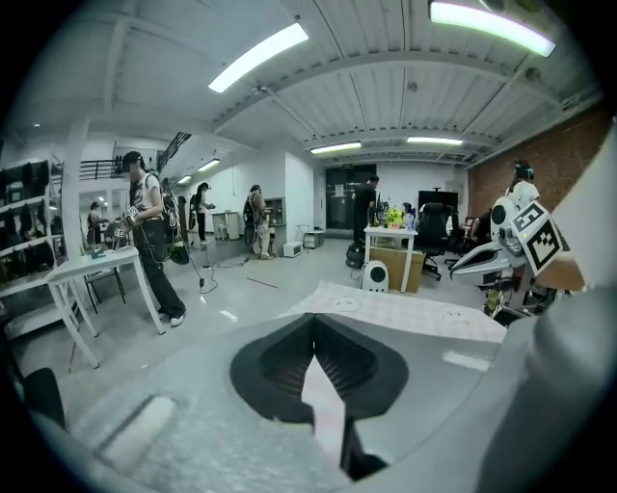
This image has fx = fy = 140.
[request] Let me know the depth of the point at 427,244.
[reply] 1.91 m.
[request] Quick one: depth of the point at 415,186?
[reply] 3.58 m.
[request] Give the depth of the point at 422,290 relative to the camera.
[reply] 1.61 m.
